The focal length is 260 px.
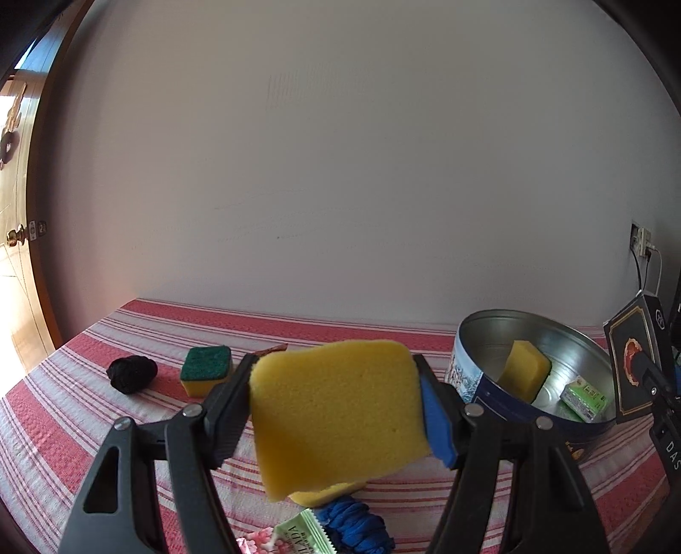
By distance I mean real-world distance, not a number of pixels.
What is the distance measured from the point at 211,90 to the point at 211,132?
0.082 meters

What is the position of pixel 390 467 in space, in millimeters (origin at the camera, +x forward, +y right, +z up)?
(84, 22, -68)

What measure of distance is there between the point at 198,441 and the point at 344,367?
0.060 m

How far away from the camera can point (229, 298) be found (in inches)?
17.89

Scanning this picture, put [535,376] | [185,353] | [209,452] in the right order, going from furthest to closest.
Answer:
[185,353], [535,376], [209,452]

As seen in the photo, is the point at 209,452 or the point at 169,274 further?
the point at 169,274

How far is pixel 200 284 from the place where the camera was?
451 mm

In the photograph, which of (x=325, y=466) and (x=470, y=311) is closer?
(x=325, y=466)

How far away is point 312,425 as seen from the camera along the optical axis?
8.7 cm

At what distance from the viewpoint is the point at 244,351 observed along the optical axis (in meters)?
0.339

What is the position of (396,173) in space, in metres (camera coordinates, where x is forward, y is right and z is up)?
(0.350, 0.090, 0.174)

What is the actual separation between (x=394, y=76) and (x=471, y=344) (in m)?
0.400

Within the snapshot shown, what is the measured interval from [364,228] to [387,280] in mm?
91

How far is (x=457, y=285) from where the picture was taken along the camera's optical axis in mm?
408

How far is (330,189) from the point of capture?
372 mm

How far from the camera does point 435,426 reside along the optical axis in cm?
8.1

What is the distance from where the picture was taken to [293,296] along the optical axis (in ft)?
1.452
